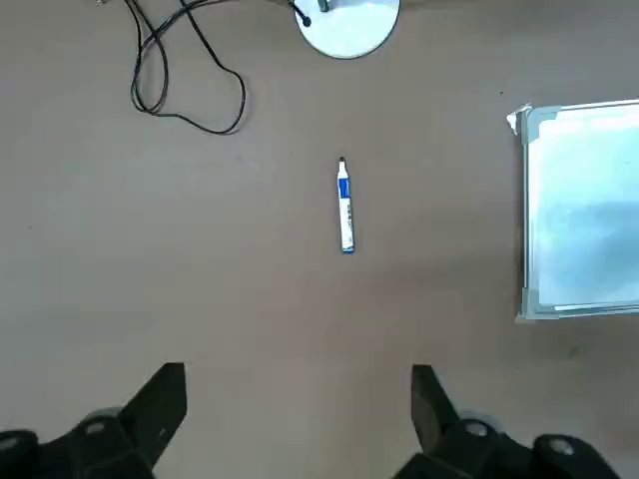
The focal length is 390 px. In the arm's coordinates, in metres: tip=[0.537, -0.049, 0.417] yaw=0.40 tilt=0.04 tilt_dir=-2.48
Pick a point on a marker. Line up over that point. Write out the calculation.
Marker: at (344, 207)
Going straight down, the gripper lands at: (330, 240)
Offset right in the image ~ 0.020 m
Offset up in the image ~ 0.050 m
Image right, in the arm's axes = (cos(yaw), sin(yaw)) = (cos(0.40), sin(0.40)) = (0.921, 0.389)
Image up, in the arm's axes = (-sin(yaw), cos(yaw)) = (-0.389, 0.921)
Move = offset right * image right + offset up * image up = 0.020 * (0.921, 0.389) + 0.050 * (-0.389, 0.921) = (-0.001, 0.054) m
New position = tip + move = (0.537, -0.049) + (-0.001, 0.054) = (0.536, 0.005) m
Length of the move = sqrt((-0.001)**2 + 0.054**2) = 0.054 m
Lined up to begin with (within 0.02 m)? 0.054 >= 0.02, so no
